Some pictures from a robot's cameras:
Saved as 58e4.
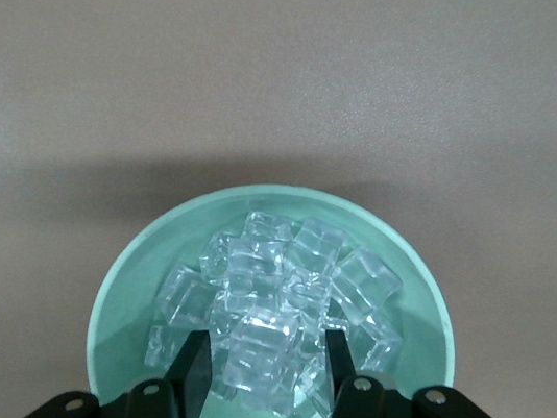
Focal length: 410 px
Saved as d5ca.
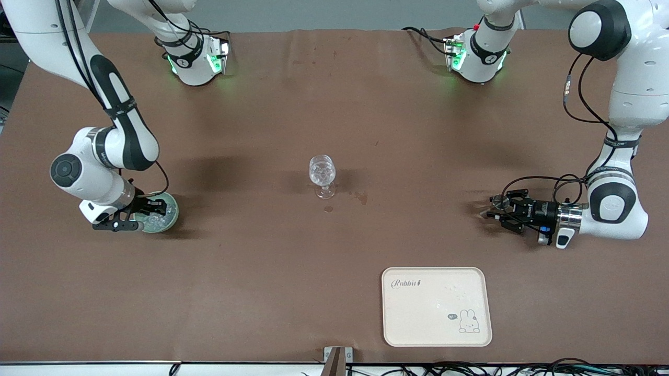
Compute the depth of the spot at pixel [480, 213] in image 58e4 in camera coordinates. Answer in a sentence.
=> The distance between the lens and the spot at pixel [480, 213] in image 58e4 is 0.187 m.
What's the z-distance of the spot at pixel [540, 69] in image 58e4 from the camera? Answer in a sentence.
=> Relative to the camera, the spot at pixel [540, 69] in image 58e4 sits at a depth of 0.175 m.
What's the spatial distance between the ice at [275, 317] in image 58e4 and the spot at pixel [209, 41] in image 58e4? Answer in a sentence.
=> The vector from the ice at [275, 317] in image 58e4 to the spot at pixel [209, 41] in image 58e4 has a length of 0.125 m.
